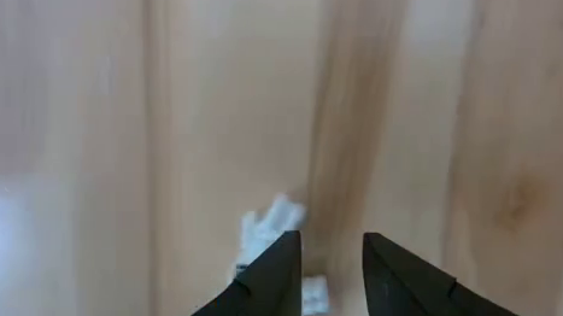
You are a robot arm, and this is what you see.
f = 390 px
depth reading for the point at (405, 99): 5 inches
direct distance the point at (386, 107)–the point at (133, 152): 3 inches
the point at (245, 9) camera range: 5 inches
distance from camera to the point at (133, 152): 5 inches
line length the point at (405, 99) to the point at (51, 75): 5 inches
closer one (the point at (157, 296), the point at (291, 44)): the point at (291, 44)
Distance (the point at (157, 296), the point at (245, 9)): 4 inches
